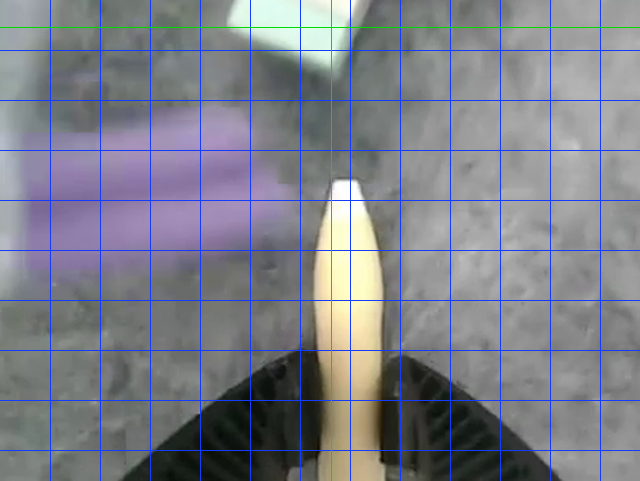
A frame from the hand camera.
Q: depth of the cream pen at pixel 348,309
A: Roughly 116 mm.
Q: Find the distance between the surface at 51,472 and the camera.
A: Roughly 130 mm.
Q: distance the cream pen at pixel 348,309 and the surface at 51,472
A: Roughly 60 mm.
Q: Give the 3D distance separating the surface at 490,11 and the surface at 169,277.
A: Roughly 68 mm.
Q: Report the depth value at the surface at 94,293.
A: Roughly 126 mm.
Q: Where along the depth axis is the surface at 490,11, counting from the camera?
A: Roughly 115 mm.
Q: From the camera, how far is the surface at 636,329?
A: Roughly 117 mm.
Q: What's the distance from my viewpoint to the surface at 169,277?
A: Roughly 124 mm.
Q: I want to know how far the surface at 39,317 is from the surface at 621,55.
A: Roughly 106 mm.
